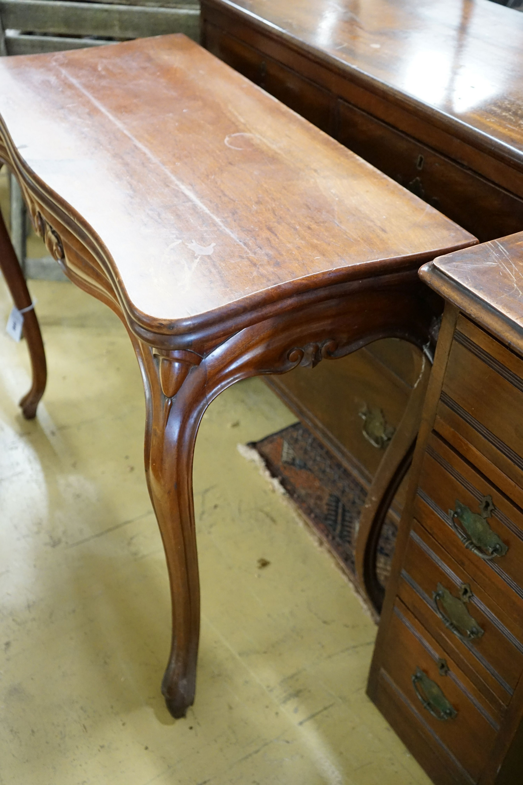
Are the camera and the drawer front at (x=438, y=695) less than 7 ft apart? yes
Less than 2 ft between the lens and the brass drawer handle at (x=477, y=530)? no
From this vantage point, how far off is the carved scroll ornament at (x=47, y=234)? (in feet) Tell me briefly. About 5.7 ft from the camera.
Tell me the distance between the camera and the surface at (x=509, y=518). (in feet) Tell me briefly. Around 4.6 ft.
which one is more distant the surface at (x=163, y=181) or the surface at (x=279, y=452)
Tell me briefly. The surface at (x=279, y=452), it's more distant.
